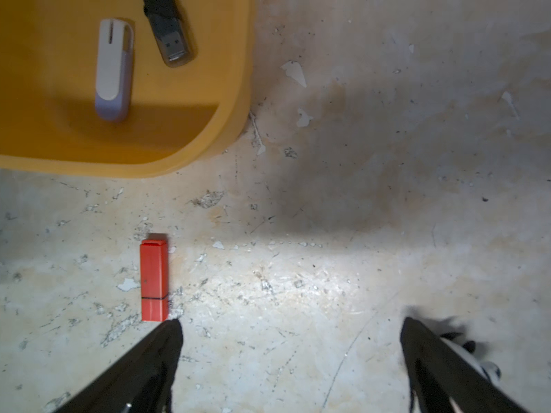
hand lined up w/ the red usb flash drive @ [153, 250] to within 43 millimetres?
No.

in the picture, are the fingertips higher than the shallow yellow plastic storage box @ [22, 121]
No.

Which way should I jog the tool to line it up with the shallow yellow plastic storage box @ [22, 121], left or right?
Left.

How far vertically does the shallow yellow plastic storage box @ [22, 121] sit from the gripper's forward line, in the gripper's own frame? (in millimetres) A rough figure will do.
67 millimetres up.

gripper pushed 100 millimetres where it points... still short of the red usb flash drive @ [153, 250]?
No.

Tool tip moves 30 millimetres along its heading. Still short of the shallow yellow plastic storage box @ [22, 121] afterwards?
Yes.

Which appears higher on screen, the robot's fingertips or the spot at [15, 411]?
The robot's fingertips.

